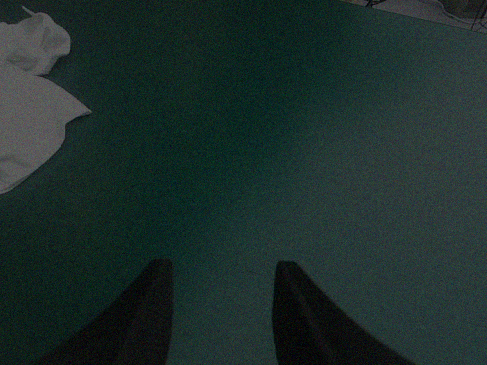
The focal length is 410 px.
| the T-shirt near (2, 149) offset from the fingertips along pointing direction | 24 cm. |
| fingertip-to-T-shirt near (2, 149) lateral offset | 19 cm left. |
